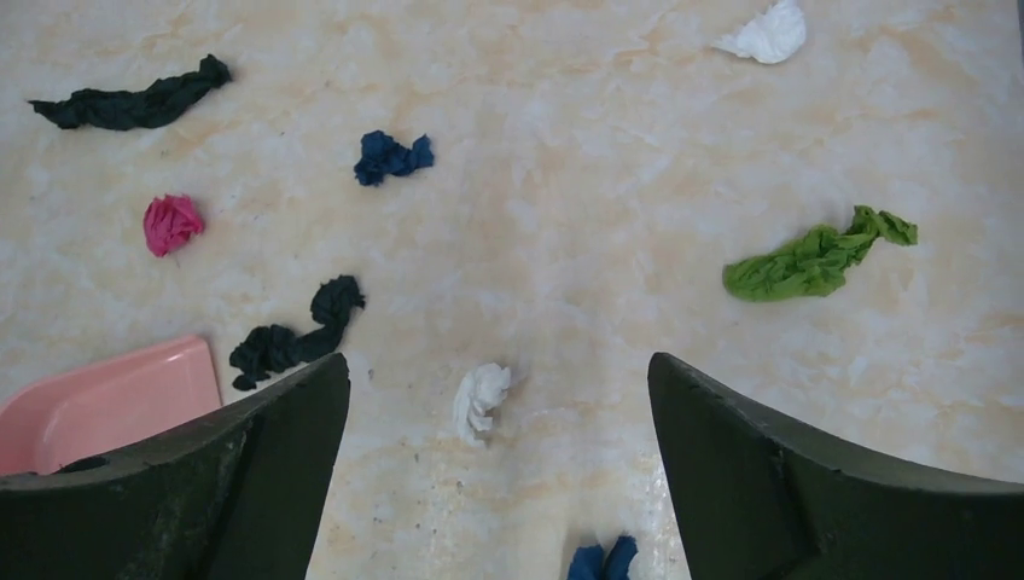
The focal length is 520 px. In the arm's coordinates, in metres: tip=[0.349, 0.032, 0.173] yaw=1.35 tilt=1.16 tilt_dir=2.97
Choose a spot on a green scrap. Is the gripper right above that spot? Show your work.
Green scrap: at (815, 260)
Where the gripper would land: (533, 406)
Offset right in the image ≈ 0.160 m
Offset up in the image ≈ 0.077 m
Image right, in the arm's axes = (cos(yaw), sin(yaw)) = (cos(1.35), sin(1.35)) = (0.219, 0.976)
Image up, in the arm's axes = (-sin(yaw), cos(yaw)) = (-0.976, 0.219)
Move = offset right × image right + offset up × image up = 0.160 × (0.219, 0.976) + 0.077 × (-0.976, 0.219) = (-0.040, 0.173) m
Goal = tip + move = (0.349, 0.032) + (-0.040, 0.173) = (0.309, 0.205) m
Distance to move = √((-0.040)² + 0.173²) = 0.178 m
Lined up (within 0.02 m)? 0.178 ≥ 0.02, so no
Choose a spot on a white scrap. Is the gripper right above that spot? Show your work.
White scrap: at (481, 400)
Where the gripper would land: (533, 406)
Offset right in the image ≈ -0.027 m
Offset up in the image ≈ 0.002 m
Image right, in the arm's axes = (cos(yaw), sin(yaw)) = (cos(1.35), sin(1.35)) = (0.219, 0.976)
Image up, in the arm's axes = (-sin(yaw), cos(yaw)) = (-0.976, 0.219)
Move = offset right × image right + offset up × image up = -0.027 × (0.219, 0.976) + 0.002 × (-0.976, 0.219) = (-0.008, -0.026) m
Goal = tip + move = (0.349, 0.032) + (-0.008, -0.026) = (0.341, 0.006) m
Distance to move = √((-0.008)² + (-0.026)²) = 0.027 m
Lined up (within 0.02 m)? 0.027 ≥ 0.02, so no
